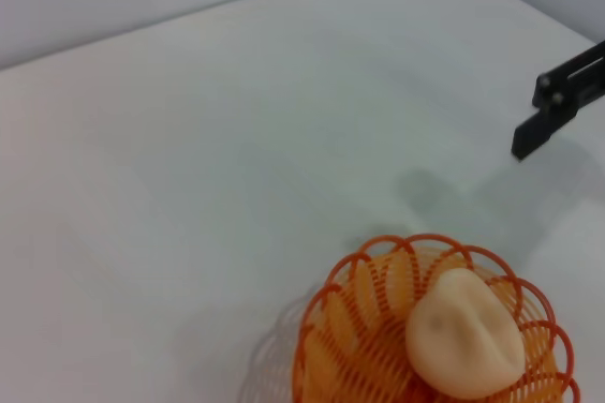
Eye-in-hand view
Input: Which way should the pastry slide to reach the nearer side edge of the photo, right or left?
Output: right
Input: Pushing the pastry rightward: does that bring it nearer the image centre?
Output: no
